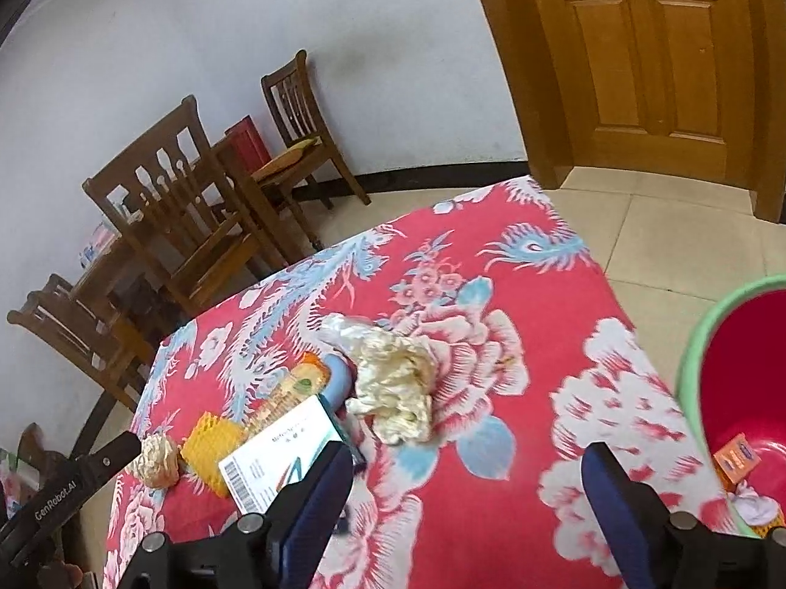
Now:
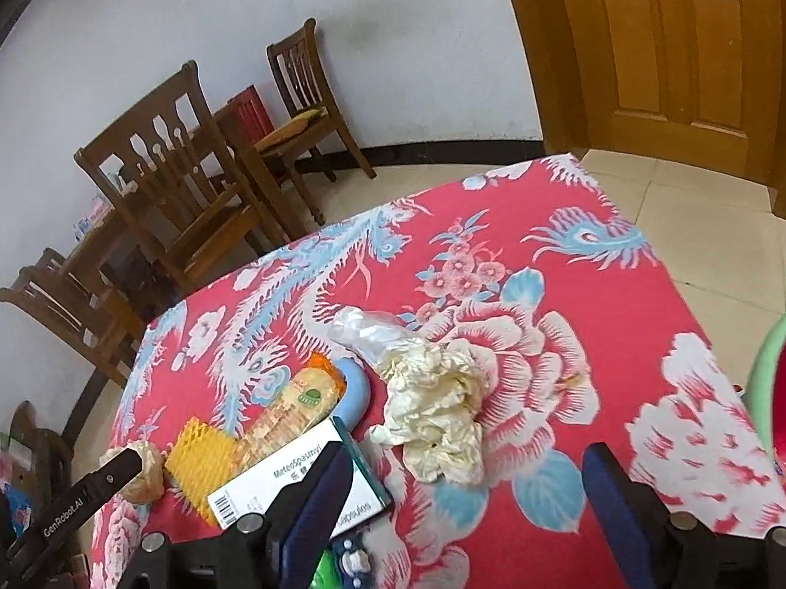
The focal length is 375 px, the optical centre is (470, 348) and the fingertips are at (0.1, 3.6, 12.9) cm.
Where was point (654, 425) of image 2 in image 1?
[575, 393]
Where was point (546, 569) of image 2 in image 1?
[483, 511]
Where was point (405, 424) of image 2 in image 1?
[369, 392]
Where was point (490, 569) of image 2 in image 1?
[439, 512]
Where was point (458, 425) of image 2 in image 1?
[409, 393]
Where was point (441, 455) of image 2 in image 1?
[400, 420]
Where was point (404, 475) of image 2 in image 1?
[375, 442]
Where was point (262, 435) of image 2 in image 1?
[264, 417]
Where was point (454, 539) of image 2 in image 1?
[410, 489]
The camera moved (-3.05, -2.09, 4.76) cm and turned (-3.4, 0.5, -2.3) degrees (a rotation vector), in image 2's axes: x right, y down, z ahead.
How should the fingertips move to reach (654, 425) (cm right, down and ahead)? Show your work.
In image 1: (575, 393)
Lens distortion: too large to triangulate
Estimated depth ≈ 16.0 cm
Right of the camera ≈ 8.7 cm
Down from the camera ≈ 3.6 cm
From the fingertips = (right, down, depth) − fingertips = (8.7, 3.6, 16.0) − (0.1, 3.6, 12.9) = (8.6, 0.0, 3.1) cm
Would the fingertips close on that exact spot? no
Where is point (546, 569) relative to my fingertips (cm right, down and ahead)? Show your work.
In image 1: (483, 511)
Lens distortion: too large to triangulate
Estimated depth ≈ 13.6 cm
Right of the camera ≈ 3.2 cm
Down from the camera ≈ 9.3 cm
From the fingertips = (right, down, depth) − fingertips = (3.2, 9.3, 13.6) − (0.1, 3.6, 12.9) = (3.1, 5.7, 0.7) cm
Would the fingertips close on that exact spot? no
